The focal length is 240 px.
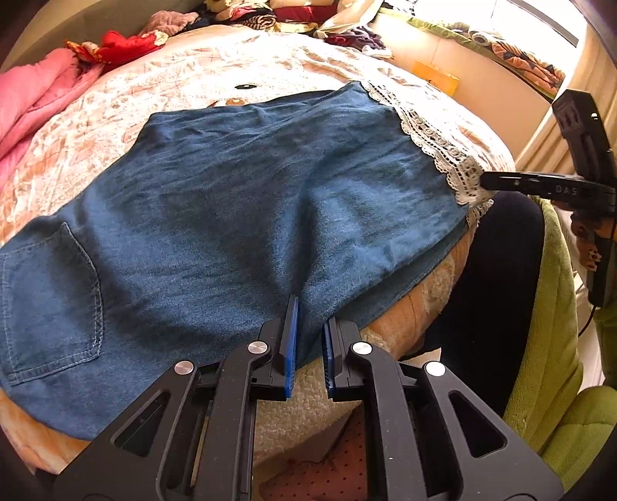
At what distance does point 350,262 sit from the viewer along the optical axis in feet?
0.441

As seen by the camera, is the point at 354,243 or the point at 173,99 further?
the point at 173,99

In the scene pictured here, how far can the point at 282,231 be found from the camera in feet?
0.457

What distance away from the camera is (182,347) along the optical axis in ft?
0.342

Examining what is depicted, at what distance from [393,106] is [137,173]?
257 mm

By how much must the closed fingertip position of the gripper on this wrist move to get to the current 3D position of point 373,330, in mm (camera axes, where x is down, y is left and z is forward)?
(21, -44, 16)

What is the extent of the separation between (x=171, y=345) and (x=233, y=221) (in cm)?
8.2

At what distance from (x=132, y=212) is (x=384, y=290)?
17.7cm

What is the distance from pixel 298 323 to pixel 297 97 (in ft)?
0.715

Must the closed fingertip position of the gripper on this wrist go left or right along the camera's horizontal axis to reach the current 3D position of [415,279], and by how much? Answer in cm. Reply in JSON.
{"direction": "right", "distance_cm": 7.7}

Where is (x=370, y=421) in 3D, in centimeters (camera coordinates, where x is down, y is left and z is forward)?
(4.8, -1.7, 5.1)

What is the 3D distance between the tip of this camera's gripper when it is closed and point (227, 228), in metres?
0.066

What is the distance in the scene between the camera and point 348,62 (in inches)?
13.55

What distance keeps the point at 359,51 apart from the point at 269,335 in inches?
62.49

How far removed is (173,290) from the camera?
0.378 feet

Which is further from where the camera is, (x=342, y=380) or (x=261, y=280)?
(x=261, y=280)

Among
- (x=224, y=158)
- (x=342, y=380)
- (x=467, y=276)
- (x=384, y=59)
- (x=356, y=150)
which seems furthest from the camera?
(x=384, y=59)

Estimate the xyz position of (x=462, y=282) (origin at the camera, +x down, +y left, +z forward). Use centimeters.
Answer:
(4.1, -17.2, 22.3)

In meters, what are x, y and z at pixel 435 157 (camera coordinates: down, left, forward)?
(-0.085, -0.122, 0.193)

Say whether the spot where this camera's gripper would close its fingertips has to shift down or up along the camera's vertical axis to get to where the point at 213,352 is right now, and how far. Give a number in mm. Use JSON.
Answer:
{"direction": "down", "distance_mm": 20}

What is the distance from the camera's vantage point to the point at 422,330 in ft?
0.603

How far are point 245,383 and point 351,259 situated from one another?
9.3 cm

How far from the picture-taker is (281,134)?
0.169 metres

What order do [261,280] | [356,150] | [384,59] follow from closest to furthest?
[261,280]
[356,150]
[384,59]

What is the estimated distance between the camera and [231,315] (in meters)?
0.117

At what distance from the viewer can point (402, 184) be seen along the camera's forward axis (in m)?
0.177

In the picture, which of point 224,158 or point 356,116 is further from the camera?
point 356,116
